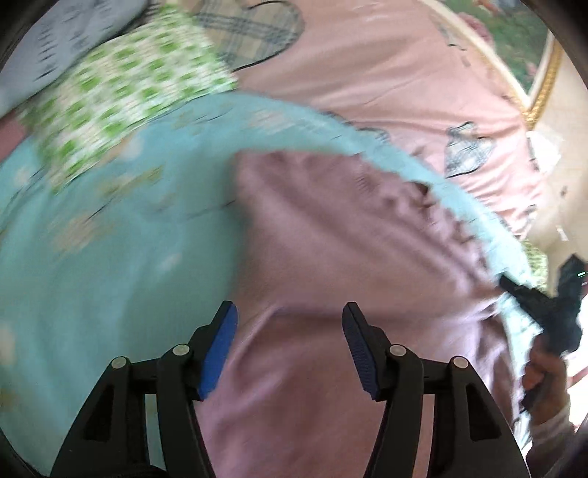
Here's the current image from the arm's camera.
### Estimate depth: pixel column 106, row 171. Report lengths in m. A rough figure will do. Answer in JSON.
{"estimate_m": 0.20}

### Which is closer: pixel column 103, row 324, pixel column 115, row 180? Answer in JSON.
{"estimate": "pixel column 103, row 324"}

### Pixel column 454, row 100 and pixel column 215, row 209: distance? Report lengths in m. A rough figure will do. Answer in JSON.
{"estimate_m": 0.60}

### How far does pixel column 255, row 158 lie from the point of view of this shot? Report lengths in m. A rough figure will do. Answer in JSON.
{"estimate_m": 0.27}

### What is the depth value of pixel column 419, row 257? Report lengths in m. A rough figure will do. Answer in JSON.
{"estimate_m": 0.24}

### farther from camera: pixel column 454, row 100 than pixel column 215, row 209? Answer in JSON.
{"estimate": true}

